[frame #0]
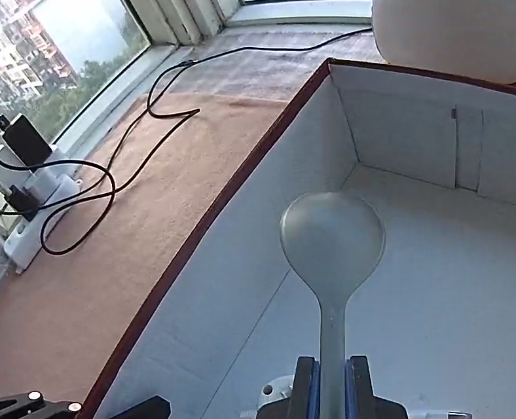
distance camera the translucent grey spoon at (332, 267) 13.0 centimeters from the camera.
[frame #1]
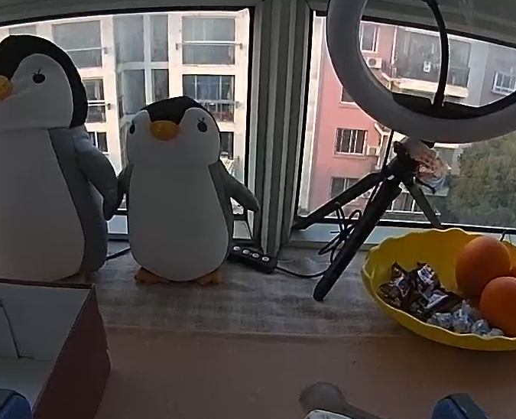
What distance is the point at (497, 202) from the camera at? About 66.9 centimeters.
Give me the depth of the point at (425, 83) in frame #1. It's roughly 57.9 centimeters from the lens.
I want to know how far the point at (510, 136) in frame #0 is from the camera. Roughly 20.5 centimeters from the viewpoint.
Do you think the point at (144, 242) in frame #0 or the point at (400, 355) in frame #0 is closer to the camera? The closer one is the point at (400, 355) in frame #0.
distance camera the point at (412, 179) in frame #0 Depth: 29.2 centimeters.
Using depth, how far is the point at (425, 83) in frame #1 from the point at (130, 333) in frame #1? Somewhere around 47.6 centimeters.
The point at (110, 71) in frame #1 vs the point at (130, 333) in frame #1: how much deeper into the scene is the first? Around 9.4 centimeters, I think.
